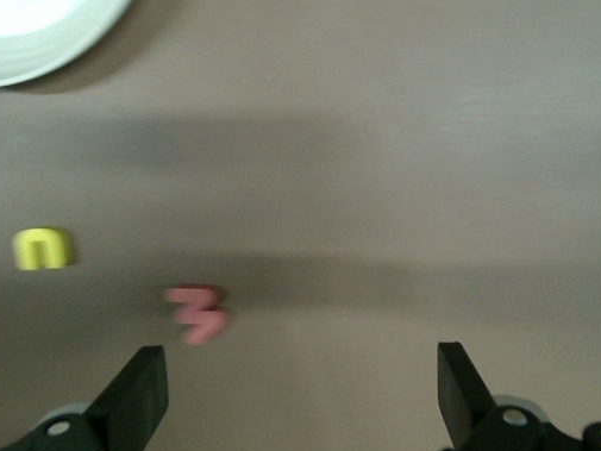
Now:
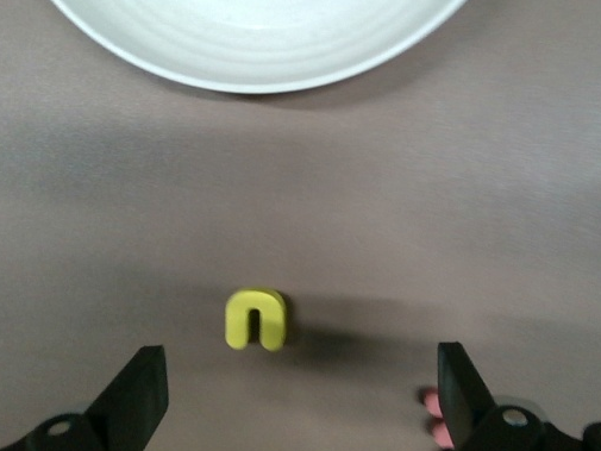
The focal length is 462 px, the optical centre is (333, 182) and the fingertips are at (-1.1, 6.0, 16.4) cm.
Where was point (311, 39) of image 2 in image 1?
[40, 42]
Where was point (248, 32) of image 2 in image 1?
out of view
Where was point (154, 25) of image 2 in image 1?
out of view
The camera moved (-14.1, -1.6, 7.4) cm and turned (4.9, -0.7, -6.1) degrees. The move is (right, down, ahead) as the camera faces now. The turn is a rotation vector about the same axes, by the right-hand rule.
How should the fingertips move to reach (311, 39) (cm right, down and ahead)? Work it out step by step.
In image 1: (40, 42)
Lens distortion: small
With the camera's turn undone = (40, 42) rotated by (-4.9, 0.7, 6.1) degrees = (69, 56)
Parallax in x = 69 - 311 = -242 px
Pixels from centre = 69 - 333 = -264 px
Depth = (focal length × move right - pixels from centre × move ahead) / parallax = (462 × (-14.1) - (-264) × 7.4) / (-242) = (-6514.2 - (-1953.6)) / (-242) = -4560.6 / (-242) = 18.8 cm
Right of the camera = (x - centre x) × depth / focal length = (311 - 333) × 18.8 / 462 = -0.9 cm
Down from the camera = (y - centre y) × depth / focal length = (39 - 182) × 18.8 / 462 = -5.8 cm
Offset = (right, down, depth) - fingertips = (-0.9, -5.8, 18.8) - (-1.1, 6.0, 16.4) = (0.2, -11.8, 2.4) cm
Between the fingers? no
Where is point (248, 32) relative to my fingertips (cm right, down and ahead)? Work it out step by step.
In image 1: out of view, so can't triangulate
Estimated depth ≈ 18.4 cm
Right of the camera = (x - centre x) × depth / focal length = (248 - 333) × 18.4 / 462 = -3.4 cm
Down from the camera = (y - centre y) × depth / focal length = (32 - 182) × 18.4 / 462 = -6.0 cm
Offset = (right, down, depth) - fingertips = (-3.4, -6.0, 18.4) - (-1.1, 6.0, 16.4) = (-2.3, -12.0, 2.0) cm
Between the fingers? no
